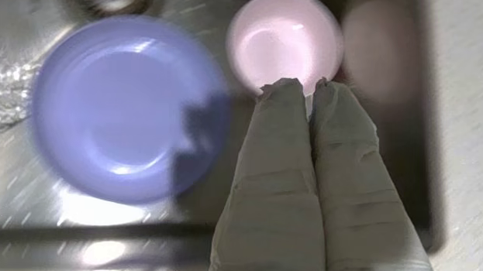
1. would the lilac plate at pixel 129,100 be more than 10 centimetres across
yes
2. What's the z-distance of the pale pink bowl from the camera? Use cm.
57.1
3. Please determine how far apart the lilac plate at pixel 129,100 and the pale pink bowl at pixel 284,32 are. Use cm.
18.9
